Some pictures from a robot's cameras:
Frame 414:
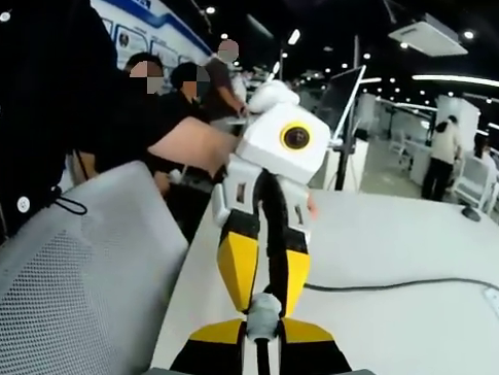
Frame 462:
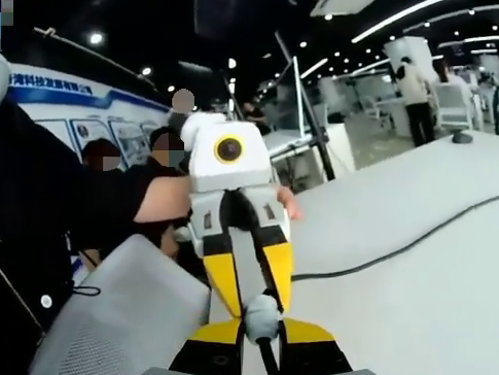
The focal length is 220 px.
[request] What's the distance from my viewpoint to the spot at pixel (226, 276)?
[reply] Approximately 129 mm
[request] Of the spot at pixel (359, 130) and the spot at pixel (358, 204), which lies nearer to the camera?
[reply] The spot at pixel (358, 204)
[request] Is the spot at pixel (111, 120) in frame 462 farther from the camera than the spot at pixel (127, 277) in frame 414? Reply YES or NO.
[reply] YES
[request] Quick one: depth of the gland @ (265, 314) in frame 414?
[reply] Approximately 101 mm
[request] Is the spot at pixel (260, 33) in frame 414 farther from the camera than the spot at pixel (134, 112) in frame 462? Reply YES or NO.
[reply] NO
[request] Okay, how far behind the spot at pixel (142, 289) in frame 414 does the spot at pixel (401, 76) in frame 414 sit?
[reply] Approximately 3462 mm
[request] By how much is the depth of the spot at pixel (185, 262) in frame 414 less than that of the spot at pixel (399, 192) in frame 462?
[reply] 95 mm
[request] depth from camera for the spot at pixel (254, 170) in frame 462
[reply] Approximately 187 mm
